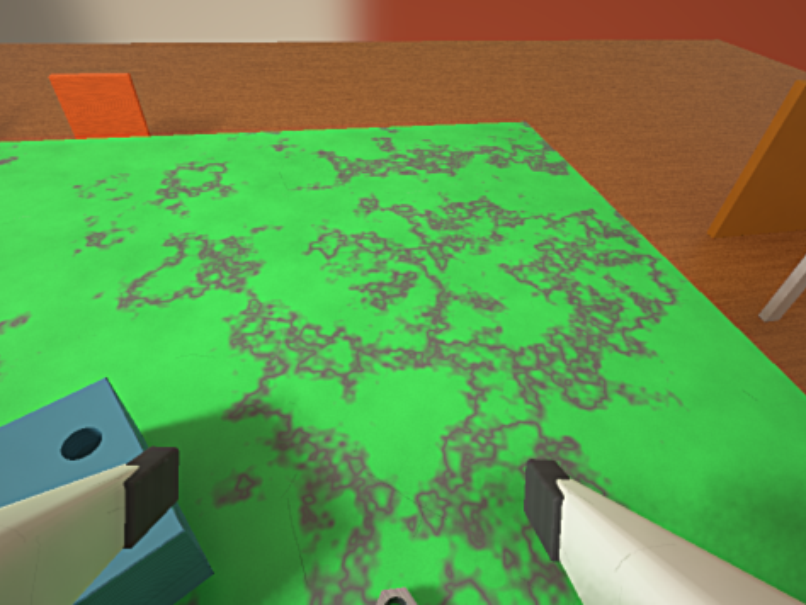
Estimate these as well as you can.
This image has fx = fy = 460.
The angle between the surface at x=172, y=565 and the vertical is 0 degrees.
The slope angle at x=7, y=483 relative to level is 0 degrees.
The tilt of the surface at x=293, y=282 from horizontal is 0 degrees.
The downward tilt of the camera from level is 43 degrees.
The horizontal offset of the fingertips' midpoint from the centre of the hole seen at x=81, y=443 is 112 mm.
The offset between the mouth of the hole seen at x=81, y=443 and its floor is 11 mm.
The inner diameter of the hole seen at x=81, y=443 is 14 mm.
